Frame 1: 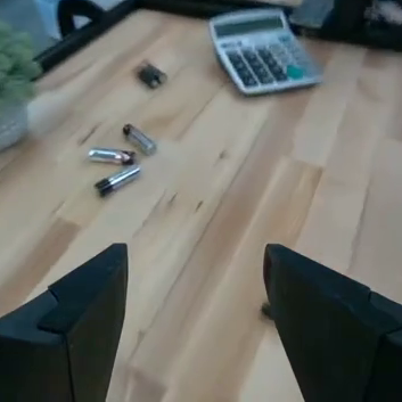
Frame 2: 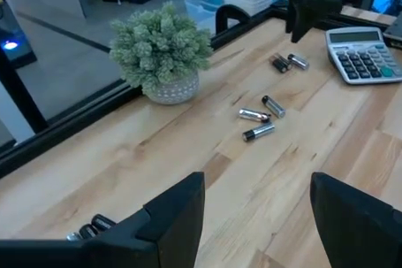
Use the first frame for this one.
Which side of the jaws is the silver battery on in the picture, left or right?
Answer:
Left.
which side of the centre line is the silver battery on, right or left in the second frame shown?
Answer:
Right.
